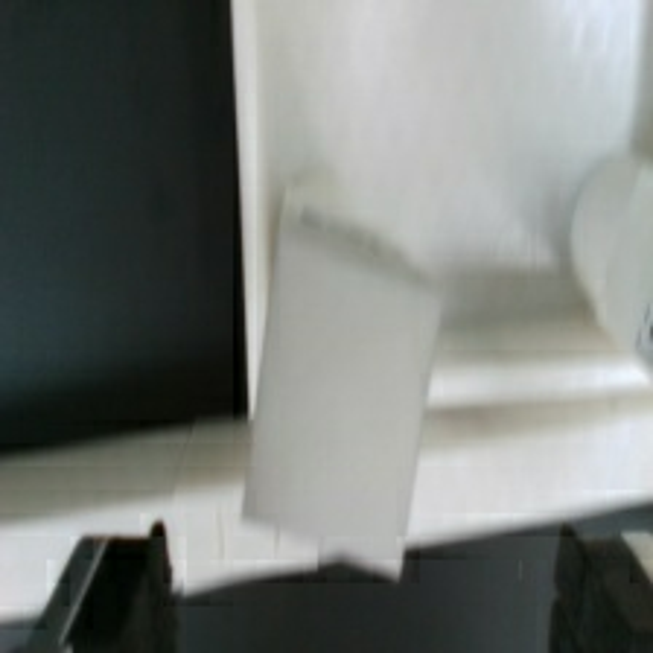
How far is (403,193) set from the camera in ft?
0.578

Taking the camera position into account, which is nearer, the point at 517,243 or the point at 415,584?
the point at 517,243

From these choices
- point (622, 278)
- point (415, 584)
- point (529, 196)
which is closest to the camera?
point (622, 278)

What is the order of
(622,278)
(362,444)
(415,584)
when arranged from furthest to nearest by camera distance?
(415,584) > (622,278) > (362,444)

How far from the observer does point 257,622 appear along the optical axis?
210 millimetres

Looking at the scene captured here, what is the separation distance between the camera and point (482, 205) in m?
0.179

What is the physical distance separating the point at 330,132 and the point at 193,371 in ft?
0.250

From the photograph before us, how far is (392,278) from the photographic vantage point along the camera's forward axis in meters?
0.082

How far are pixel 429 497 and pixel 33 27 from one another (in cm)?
16.7

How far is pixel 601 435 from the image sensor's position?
0.554ft

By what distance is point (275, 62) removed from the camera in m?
0.164

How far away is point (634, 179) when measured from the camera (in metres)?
0.163

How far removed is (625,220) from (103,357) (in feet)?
0.638

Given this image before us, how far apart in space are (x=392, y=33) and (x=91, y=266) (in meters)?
0.122

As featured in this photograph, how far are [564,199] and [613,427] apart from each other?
51mm

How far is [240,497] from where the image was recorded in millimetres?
164

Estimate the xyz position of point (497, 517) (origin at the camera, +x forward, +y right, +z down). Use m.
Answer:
(0.171, 0.061, 0.041)

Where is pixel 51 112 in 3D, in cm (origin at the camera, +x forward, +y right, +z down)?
(16.4, -9.9, -4.2)

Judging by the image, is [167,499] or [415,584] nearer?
[167,499]

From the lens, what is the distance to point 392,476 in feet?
0.281

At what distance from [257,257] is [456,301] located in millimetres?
82

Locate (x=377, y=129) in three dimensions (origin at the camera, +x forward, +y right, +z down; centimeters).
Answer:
(17.1, 1.7, -4.0)

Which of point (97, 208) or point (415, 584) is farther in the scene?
point (415, 584)
